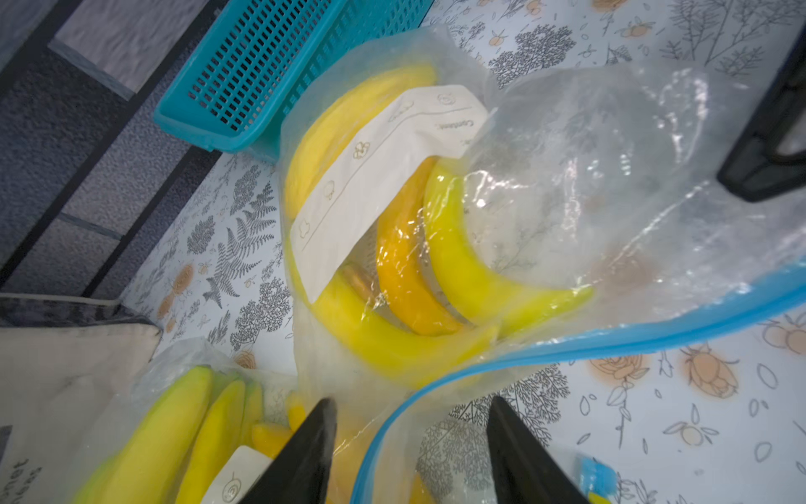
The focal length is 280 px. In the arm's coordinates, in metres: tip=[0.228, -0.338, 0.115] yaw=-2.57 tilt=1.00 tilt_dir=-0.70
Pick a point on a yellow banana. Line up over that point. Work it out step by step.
Yellow banana: pixel (149, 459)
Going straight down, the gripper lands at: (473, 405)
Offset right in the picture ~ -0.190 m
Offset up in the picture ~ -0.028 m
Picture right, in the arm's axes = (cos(yaw), sin(yaw)) = (cos(-2.57), sin(-2.57)) = (-0.841, -0.541)
Picture up, in the arm's axes = (-sin(yaw), cos(yaw)) = (0.541, -0.841)
Move = offset right * picture right + offset up * picture up = -0.190 * (-0.841, -0.541) + (-0.028) * (0.541, -0.841) = (0.145, 0.126) m
New position = tip + move = (0.228, -0.338) + (0.145, 0.126) = (0.373, -0.212) m
Distance to move = sqrt(0.145**2 + 0.126**2) = 0.192 m
Lined up before moving (within 0.02 m)? 0.192 >= 0.02, so no
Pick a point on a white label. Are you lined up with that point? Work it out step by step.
White label: pixel (429, 123)
Going straight down, the gripper lands at: (473, 405)
Offset right in the picture ~ 0.012 m (measured parallel to the ground, though from here the point appears left of the landing spot)
Offset up in the picture ~ 0.126 m
Picture right, in the arm's axes = (cos(yaw), sin(yaw)) = (cos(-2.57), sin(-2.57)) = (-0.841, -0.541)
Picture up, in the arm's axes = (-sin(yaw), cos(yaw)) = (0.541, -0.841)
Move = offset right * picture right + offset up * picture up = 0.012 * (-0.841, -0.541) + 0.126 * (0.541, -0.841) = (0.058, -0.112) m
New position = tip + move = (0.228, -0.338) + (0.058, -0.112) = (0.286, -0.450) m
Distance to move = sqrt(0.058**2 + (-0.112)**2) = 0.126 m
Lined up (within 0.02 m)? 0.126 >= 0.02, so no
